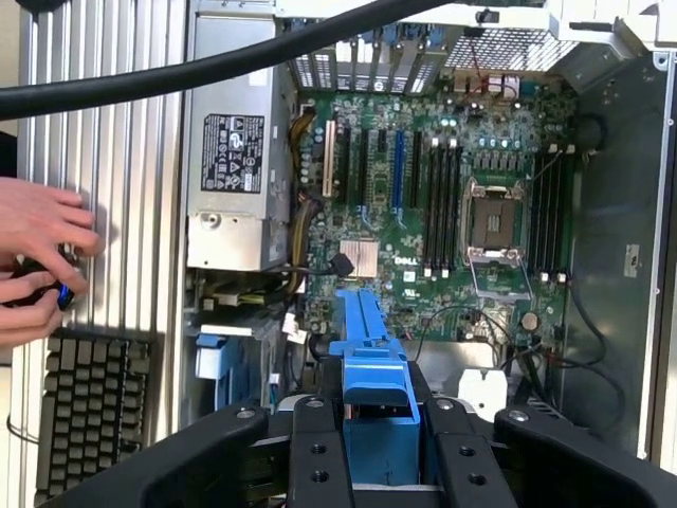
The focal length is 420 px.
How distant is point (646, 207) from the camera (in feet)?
1.167

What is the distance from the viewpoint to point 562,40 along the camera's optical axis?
0.352 metres

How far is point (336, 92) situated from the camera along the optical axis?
48.8 cm

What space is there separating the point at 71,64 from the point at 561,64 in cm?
56.1

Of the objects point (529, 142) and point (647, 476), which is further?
point (529, 142)

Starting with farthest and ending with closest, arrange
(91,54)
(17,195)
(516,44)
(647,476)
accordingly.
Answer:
(91,54)
(17,195)
(516,44)
(647,476)

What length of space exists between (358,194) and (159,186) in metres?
0.249

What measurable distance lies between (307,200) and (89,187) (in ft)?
0.981

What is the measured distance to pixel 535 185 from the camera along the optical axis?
488mm

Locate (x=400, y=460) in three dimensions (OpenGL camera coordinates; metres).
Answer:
(0.016, -0.053, -0.108)

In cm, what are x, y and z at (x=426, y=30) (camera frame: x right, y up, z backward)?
(7.6, 19.5, -35.2)

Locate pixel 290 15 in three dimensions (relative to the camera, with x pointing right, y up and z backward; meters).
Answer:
(-0.039, 0.198, -0.336)

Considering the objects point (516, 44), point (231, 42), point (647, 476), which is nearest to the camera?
point (647, 476)

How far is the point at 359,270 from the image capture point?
0.489 m

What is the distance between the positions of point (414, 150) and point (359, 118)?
76 mm

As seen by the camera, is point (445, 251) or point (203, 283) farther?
point (445, 251)

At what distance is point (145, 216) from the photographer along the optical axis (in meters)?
0.517

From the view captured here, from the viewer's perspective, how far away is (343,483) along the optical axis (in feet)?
0.243

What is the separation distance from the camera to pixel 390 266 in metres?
0.497

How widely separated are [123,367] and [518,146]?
53.4 cm

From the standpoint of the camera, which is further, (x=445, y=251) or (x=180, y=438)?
(x=445, y=251)

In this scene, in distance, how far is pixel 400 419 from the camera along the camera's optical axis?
10.9 centimetres

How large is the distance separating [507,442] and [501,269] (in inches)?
16.78
